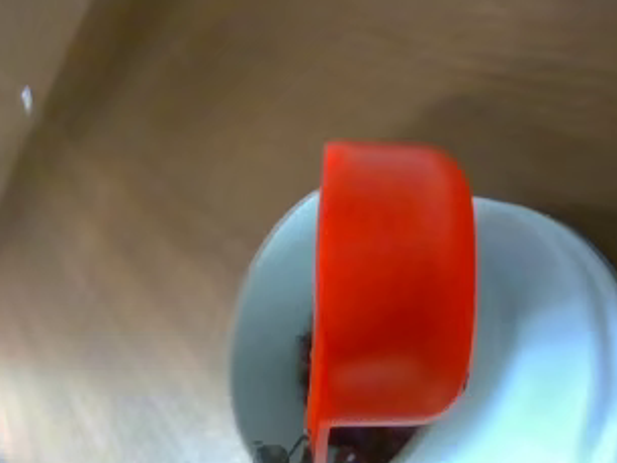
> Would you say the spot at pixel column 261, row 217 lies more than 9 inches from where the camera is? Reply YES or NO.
YES
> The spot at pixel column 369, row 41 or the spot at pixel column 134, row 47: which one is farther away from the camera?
The spot at pixel column 134, row 47 is further.
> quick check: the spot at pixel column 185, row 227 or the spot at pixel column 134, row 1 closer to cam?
The spot at pixel column 185, row 227 is in front.
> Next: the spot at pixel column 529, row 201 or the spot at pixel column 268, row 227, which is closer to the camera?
That would be the spot at pixel column 529, row 201.
